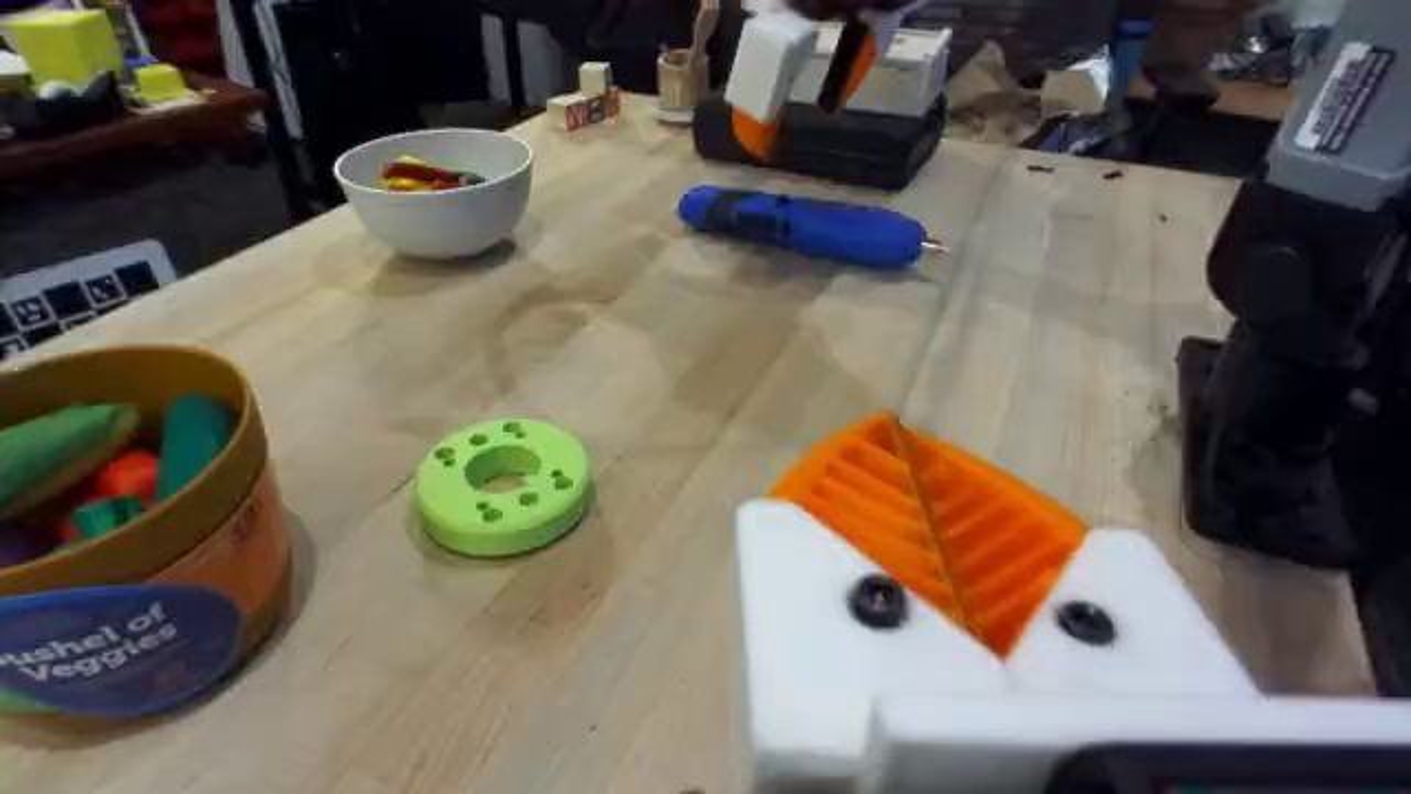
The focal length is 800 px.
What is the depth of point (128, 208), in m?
3.097
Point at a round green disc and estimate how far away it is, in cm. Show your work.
Pixel: (501, 475)
Edges: (415, 487), (587, 487)
Span in pixels = 587 - 415 = 172 px
Real span ≈ 8.5 cm
Depth = focal length * real span / span in pixels = 800 * 8.5 / 172 = 39.5 cm
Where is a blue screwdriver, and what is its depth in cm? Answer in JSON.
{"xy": [860, 234], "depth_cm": 62.1}
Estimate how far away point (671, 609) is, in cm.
36.1
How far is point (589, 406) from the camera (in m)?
0.487
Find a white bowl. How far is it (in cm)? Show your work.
Pixel: (444, 223)
Edges: (345, 192), (528, 192)
Span in pixels = 528 - 345 = 183 px
Real span ≈ 13.2 cm
Depth = focal length * real span / span in pixels = 800 * 13.2 / 183 = 57.7 cm
